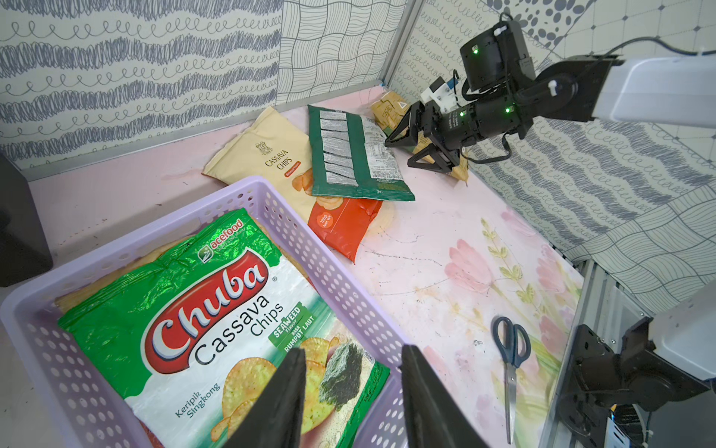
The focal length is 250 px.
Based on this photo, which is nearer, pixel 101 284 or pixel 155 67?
pixel 101 284

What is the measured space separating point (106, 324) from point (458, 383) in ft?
1.41

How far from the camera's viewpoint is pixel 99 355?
0.715 ft

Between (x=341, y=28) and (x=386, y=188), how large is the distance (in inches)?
14.49

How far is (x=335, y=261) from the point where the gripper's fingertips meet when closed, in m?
0.23

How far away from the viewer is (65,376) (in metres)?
0.21

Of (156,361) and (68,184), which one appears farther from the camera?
(68,184)

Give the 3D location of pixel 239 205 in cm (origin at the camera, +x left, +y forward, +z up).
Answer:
(16.0, 35.4, 1.7)

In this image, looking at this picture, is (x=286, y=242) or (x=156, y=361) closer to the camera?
(x=156, y=361)

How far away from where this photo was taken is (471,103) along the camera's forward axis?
1.243ft

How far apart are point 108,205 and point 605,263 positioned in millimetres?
999

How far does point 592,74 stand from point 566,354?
43.8 centimetres

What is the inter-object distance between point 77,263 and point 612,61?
570 millimetres

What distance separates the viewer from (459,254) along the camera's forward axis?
503 mm

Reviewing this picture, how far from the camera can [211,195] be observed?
31.8 centimetres

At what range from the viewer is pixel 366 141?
55.5 cm

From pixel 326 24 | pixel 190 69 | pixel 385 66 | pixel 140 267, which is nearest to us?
pixel 140 267

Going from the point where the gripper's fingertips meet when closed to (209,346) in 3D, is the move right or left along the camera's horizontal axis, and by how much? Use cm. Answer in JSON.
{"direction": "left", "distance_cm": 14.6}

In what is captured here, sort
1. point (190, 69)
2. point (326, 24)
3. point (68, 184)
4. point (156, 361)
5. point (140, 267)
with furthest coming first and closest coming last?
point (326, 24), point (190, 69), point (68, 184), point (140, 267), point (156, 361)

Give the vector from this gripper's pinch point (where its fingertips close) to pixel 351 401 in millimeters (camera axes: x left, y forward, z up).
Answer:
(3, 186, -142)

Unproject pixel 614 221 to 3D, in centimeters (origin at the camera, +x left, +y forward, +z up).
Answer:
(-58.7, 56.5, -0.7)

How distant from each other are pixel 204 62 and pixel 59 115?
205 millimetres

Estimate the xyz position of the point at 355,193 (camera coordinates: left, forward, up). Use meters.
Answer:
(-0.003, 0.454, 0.041)

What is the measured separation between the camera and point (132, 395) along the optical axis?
216mm

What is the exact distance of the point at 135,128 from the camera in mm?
418

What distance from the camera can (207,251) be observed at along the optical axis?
292 mm

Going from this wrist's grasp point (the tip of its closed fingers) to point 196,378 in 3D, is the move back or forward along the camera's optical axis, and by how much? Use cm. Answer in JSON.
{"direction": "forward", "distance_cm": 14.7}
